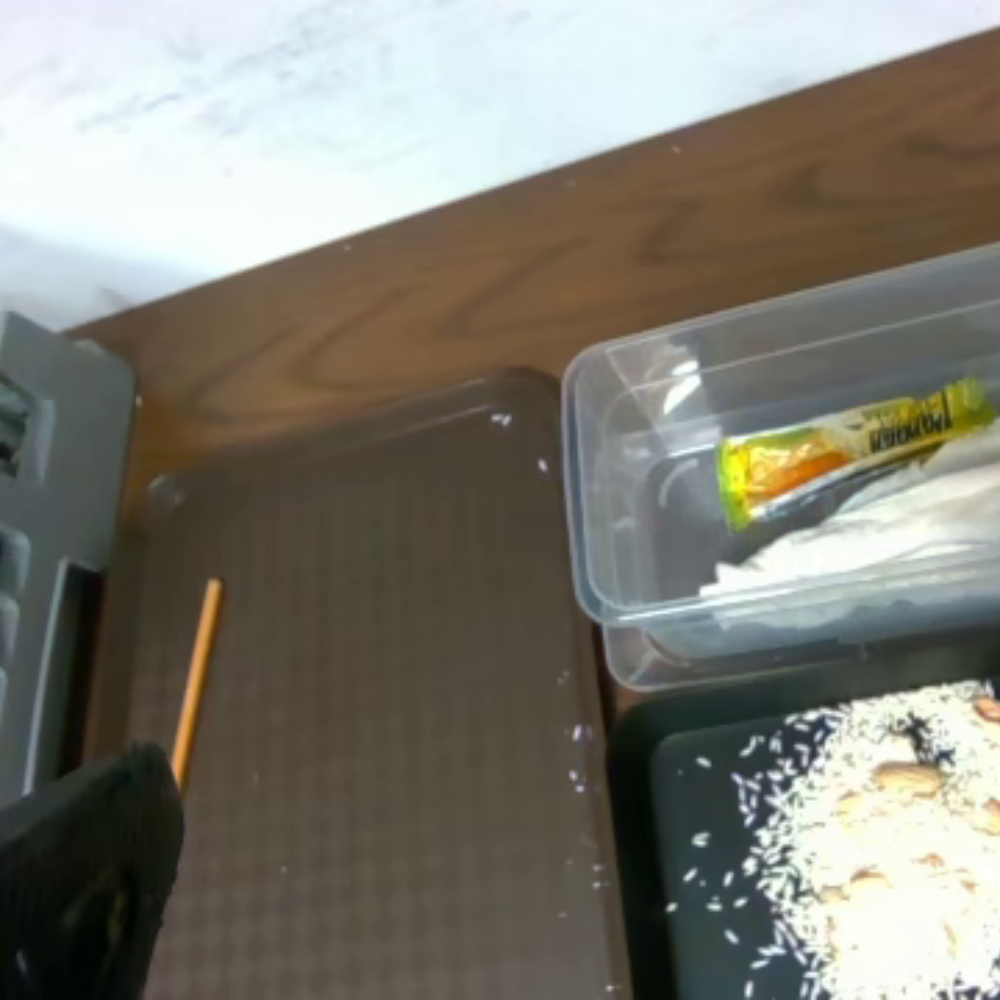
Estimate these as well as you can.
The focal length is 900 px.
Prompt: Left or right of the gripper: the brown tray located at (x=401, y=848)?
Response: Hmm, left.

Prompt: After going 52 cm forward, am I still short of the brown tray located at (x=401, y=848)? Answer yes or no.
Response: no

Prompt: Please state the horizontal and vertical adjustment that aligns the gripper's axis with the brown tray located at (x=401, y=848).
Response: Move the gripper 10.4 cm left and 26.8 cm down.

